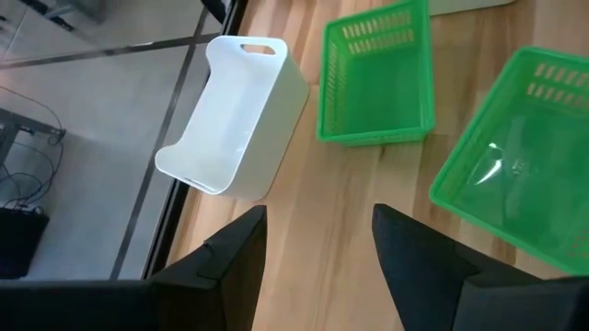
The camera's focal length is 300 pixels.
What is the two-direction offset between the gripper axis and the green basket @ <377, 81> (cm)? Answer: Right: 8.7 centimetres; up: 3.1 centimetres
Robot, is the white basket @ <224, 159> under 60 centimetres from your finger tips? Answer: Yes
After a 13 centimetres push forward along its pointing axis, is the end effector still shy of the green basket @ <377, 81>? Answer: Yes
